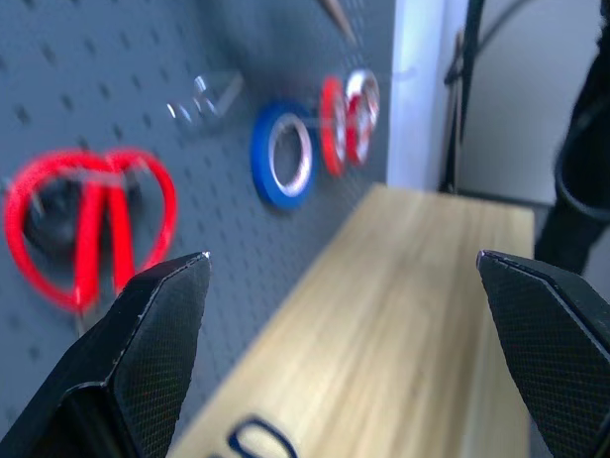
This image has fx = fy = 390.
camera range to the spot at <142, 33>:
239 millimeters.
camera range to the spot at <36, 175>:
177 millimeters.
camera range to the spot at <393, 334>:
434 millimeters.
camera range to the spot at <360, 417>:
354 millimeters.
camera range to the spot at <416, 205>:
682 millimeters.
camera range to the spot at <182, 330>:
84 millimeters.
